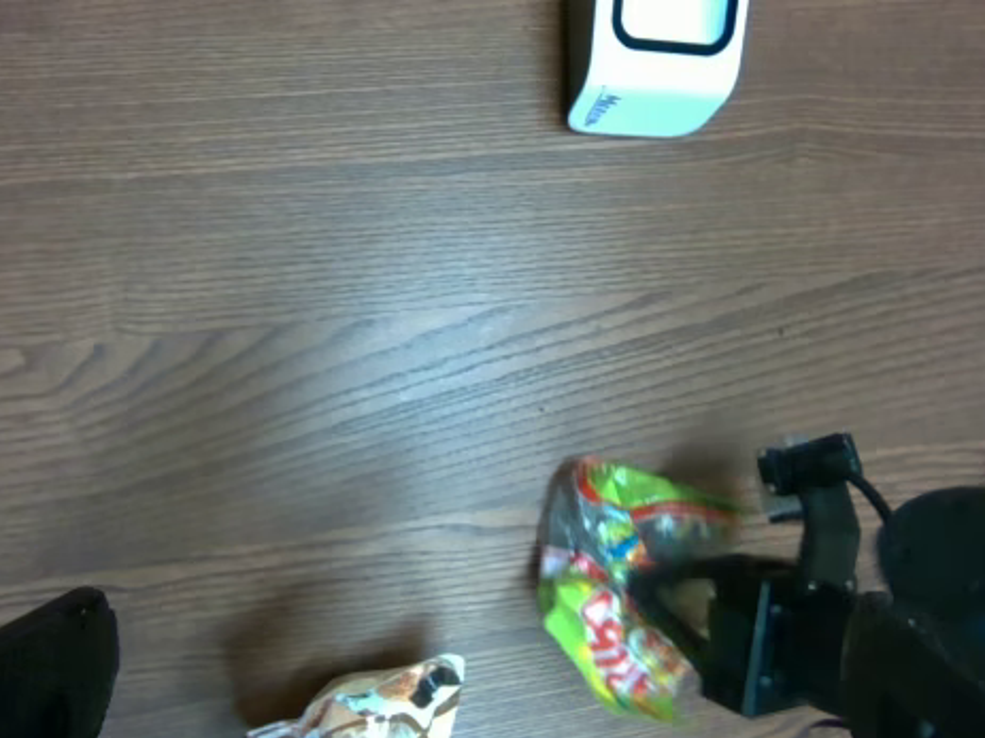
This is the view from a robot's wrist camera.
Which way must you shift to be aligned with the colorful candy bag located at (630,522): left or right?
right
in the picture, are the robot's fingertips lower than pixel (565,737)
no
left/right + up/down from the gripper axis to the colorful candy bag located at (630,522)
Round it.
0.09 m right, 0.18 m down
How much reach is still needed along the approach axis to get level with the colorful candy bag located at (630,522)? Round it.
about 0.26 m
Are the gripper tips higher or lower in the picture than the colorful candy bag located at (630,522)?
lower
